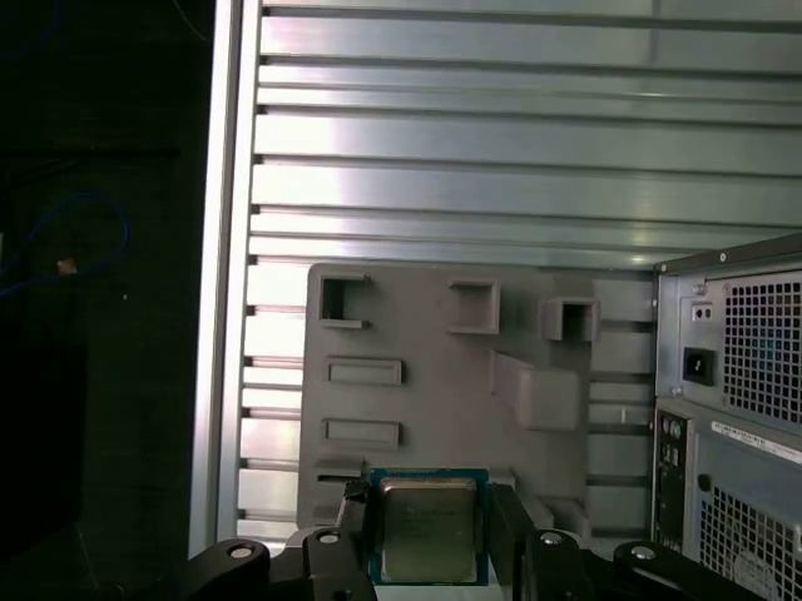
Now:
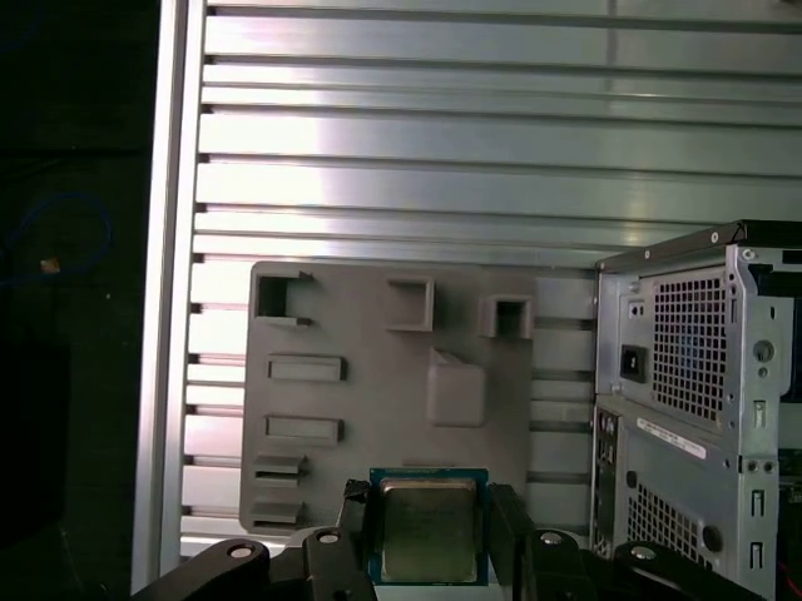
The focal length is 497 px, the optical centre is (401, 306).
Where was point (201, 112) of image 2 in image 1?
[256, 112]
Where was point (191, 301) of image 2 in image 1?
[246, 303]
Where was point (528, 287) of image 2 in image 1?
[589, 289]
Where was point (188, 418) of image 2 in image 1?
[244, 421]
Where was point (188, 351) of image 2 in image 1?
[244, 353]
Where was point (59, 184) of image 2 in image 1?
[75, 185]
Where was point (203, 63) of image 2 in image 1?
[258, 63]
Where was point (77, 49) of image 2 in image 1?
[93, 49]
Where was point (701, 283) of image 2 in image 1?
[785, 286]
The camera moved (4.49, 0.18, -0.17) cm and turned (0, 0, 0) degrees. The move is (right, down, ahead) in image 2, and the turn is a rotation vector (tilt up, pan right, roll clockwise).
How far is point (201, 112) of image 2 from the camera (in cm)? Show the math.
Match in image 1: (256, 112)
Lens distortion: small
Without the rotation = (256, 112) rotated by (0, 0, 0) degrees = (256, 112)
Shift in x = 256 - 201 = 55 px
Pixels from centre = 256 - 401 = -145 px
Depth = (focal length * move right - pixels from centre * move ahead) / shift = (497 * 4.49 - (-145) * (-0.17)) / 55 = (2231.53 - 24.65) / 55 = 2206.88 / 55 = 40.1 cm
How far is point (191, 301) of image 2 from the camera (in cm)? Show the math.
Match in image 1: (246, 303)
Lens distortion: small
Without the rotation = (246, 303) rotated by (0, 0, 0) degrees = (246, 303)
Shift in x = 246 - 191 = 55 px
Pixels from centre = 246 - 401 = -155 px
Depth = (focal length * move right - pixels from centre * move ahead) / shift = (497 * 4.49 - (-155) * (-0.17)) / 55 = (2231.53 - 26.35) / 55 = 2205.18 / 55 = 40.1 cm
